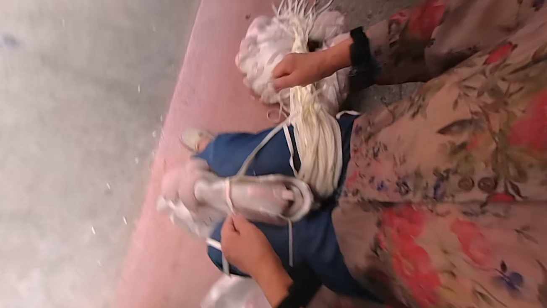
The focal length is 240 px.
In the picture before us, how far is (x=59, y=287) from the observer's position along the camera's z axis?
873 mm

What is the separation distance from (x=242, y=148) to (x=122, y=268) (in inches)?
29.05

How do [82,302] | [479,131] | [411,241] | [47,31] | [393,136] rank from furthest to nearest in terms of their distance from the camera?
1. [47,31]
2. [82,302]
3. [393,136]
4. [411,241]
5. [479,131]

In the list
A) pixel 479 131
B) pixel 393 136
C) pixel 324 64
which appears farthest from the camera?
pixel 324 64

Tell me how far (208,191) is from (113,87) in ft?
2.907

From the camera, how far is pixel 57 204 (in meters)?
0.943

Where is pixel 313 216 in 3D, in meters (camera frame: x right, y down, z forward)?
(0.078, 0.120, 0.460)

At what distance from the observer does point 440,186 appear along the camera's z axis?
204 millimetres

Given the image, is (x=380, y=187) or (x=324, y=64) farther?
(x=324, y=64)

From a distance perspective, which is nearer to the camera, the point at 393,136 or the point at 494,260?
the point at 494,260

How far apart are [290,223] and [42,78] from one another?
1264 mm

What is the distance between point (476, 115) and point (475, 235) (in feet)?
0.300

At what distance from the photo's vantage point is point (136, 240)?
2.870 feet

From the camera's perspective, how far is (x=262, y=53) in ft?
2.825

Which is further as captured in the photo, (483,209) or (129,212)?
(129,212)

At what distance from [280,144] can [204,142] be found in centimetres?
43.7

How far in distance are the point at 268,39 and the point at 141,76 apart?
569 mm

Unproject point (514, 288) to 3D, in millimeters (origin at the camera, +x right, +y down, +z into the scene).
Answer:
(147, 82, 146)

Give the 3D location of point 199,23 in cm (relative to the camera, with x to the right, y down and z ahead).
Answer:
(-31.7, -56.1, 102.6)

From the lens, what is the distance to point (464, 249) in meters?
0.175

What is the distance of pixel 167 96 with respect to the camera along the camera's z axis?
99.6cm

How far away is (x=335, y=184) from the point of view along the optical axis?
1.510 feet

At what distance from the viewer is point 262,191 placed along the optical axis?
0.431 meters
